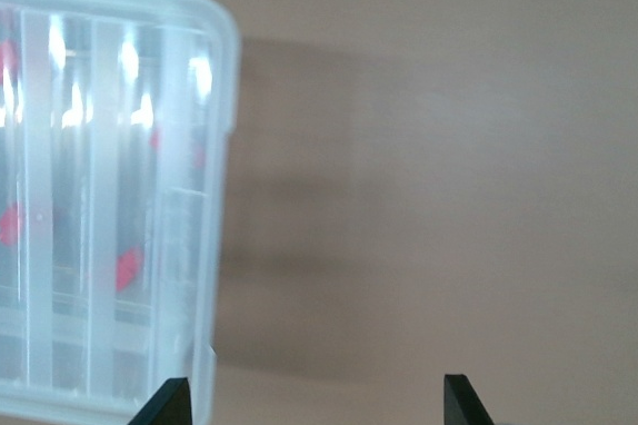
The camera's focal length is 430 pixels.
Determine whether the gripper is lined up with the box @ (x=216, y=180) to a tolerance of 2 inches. no
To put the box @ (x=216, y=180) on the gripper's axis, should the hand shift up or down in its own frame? Up.
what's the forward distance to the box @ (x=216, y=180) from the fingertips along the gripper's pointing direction About 8 inches.
